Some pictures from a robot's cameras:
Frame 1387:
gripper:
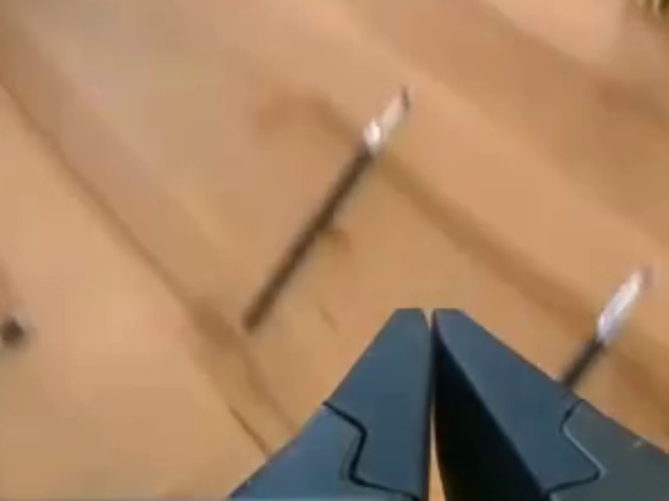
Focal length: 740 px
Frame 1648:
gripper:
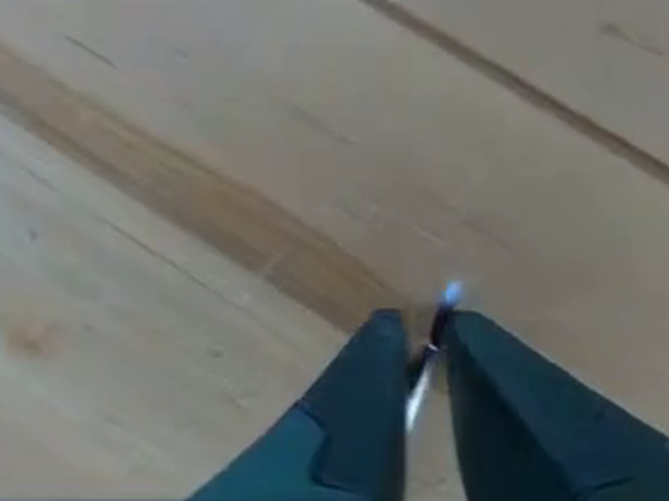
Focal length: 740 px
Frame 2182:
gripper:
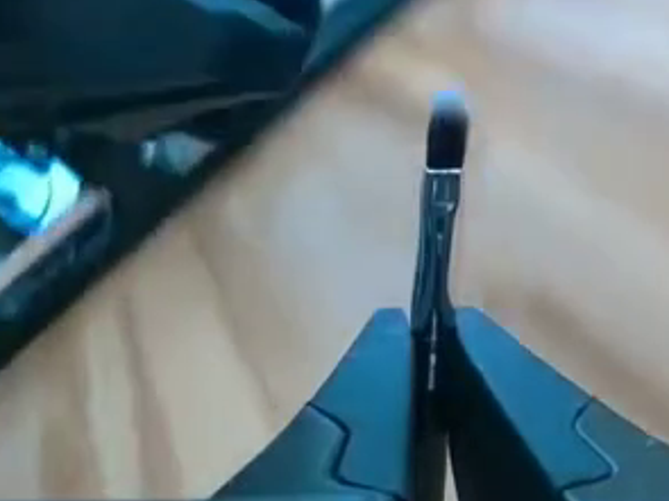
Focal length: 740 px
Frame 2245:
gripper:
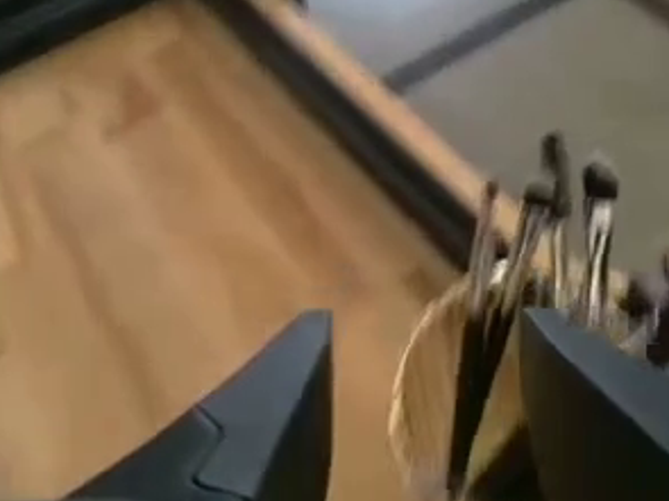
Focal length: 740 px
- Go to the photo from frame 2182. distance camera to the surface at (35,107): 6.0 inches.
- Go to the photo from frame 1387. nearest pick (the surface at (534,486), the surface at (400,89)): The surface at (534,486).
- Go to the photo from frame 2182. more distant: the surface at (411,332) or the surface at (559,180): The surface at (559,180).
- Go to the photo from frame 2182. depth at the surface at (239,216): 18.8 inches.
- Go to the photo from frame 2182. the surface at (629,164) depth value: 11.9 inches.
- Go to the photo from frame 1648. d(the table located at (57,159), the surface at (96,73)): 0.6 inches.
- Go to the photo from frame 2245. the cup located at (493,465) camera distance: 7.0 inches.
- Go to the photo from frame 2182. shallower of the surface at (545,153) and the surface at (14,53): The surface at (14,53).
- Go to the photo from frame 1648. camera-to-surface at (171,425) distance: 5.1 inches.
